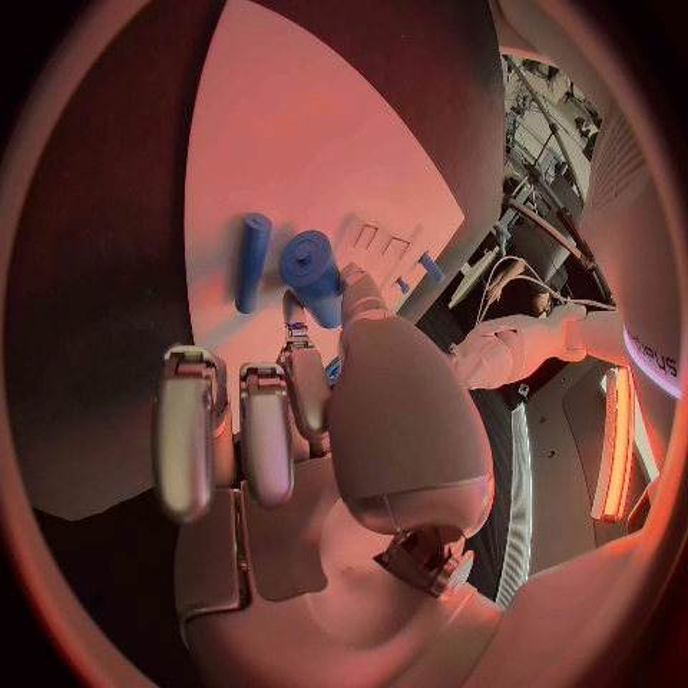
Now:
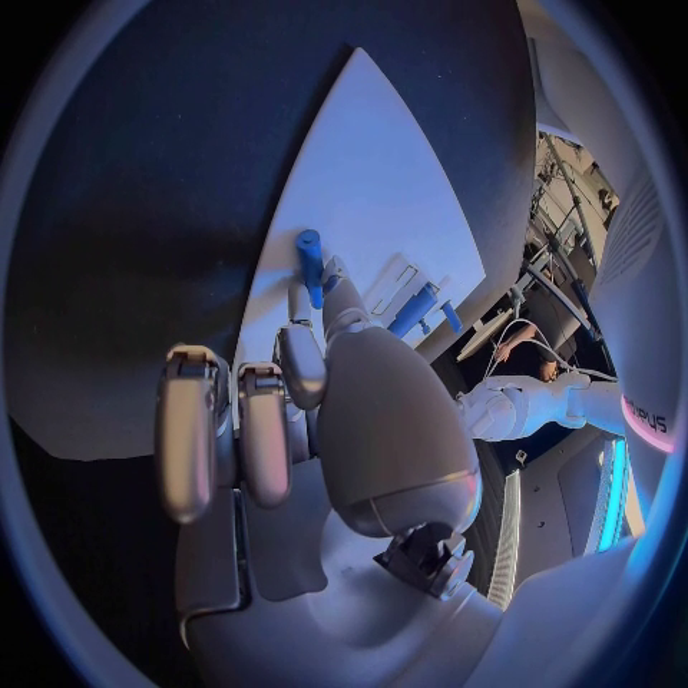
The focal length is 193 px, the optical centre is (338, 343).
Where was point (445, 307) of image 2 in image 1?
[423, 260]
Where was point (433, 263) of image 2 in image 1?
[399, 214]
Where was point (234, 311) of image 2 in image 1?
[181, 332]
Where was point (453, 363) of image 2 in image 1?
[446, 310]
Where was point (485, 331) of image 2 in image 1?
[473, 274]
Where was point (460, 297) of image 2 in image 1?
[439, 245]
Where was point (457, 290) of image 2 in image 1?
[435, 238]
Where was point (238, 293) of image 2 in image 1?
[178, 312]
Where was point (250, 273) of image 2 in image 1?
[182, 289]
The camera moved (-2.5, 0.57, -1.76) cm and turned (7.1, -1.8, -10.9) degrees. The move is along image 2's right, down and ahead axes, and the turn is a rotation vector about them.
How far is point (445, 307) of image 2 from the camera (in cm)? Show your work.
In image 1: (423, 260)
Lens distortion: too large to triangulate
Depth by eye ≈ 27.6 cm
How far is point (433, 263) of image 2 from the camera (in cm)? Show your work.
In image 1: (399, 214)
Lens distortion: too large to triangulate
Depth by eye ≈ 19.0 cm
